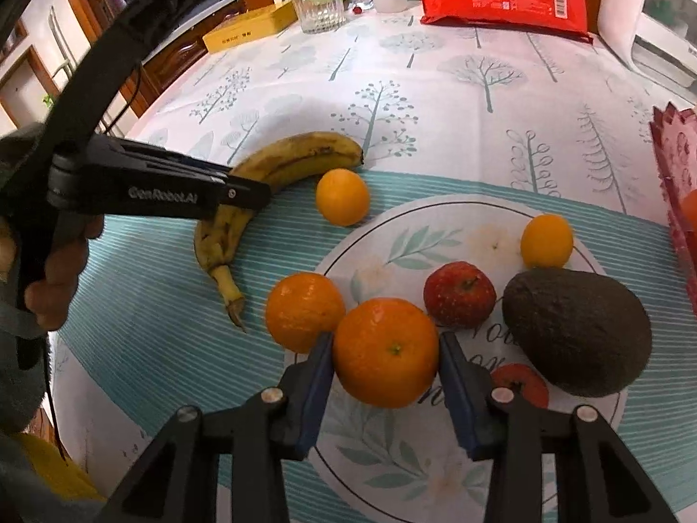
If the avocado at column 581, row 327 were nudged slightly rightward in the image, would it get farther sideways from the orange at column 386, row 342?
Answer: yes
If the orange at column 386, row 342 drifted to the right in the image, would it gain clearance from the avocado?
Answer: no
